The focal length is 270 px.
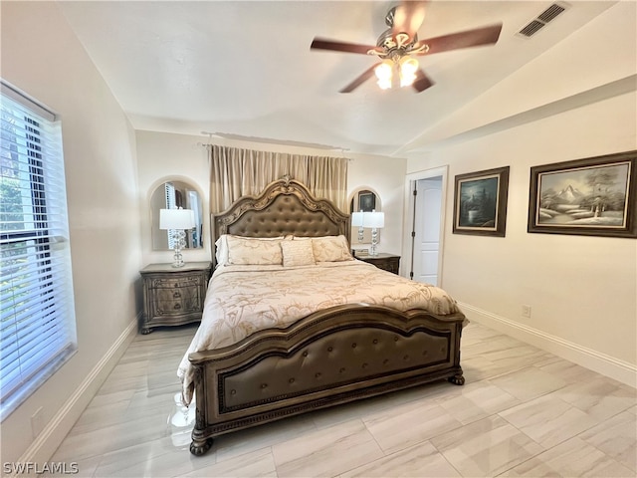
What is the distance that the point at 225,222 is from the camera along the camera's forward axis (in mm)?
3805

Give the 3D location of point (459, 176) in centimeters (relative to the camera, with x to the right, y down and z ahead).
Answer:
(206, -91, 392)

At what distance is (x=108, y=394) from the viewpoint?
2137mm

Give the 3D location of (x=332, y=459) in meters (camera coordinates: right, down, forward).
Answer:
(0.08, 1.30, 1.58)

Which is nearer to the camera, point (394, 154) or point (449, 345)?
point (449, 345)

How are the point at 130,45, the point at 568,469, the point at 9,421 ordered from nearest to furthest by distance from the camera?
the point at 9,421, the point at 568,469, the point at 130,45

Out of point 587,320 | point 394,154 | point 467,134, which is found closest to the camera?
point 587,320

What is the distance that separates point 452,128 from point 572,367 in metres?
2.96

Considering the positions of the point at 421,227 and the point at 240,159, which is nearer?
the point at 240,159

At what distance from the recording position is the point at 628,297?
2354 mm

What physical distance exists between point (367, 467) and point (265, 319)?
3.37ft

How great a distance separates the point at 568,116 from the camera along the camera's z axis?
269 centimetres

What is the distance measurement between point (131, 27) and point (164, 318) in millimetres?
2876

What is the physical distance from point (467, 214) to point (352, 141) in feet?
6.57

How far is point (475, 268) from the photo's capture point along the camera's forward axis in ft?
12.3

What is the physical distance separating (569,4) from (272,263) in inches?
141

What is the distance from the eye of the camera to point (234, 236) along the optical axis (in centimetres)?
367

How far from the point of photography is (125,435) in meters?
1.74

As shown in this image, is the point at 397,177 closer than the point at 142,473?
No

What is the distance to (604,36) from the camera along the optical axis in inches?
87.3

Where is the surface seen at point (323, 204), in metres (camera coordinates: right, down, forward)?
(0.09, -0.54, 4.24)

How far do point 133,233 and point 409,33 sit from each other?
11.6 feet

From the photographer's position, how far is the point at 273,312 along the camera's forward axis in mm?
1804
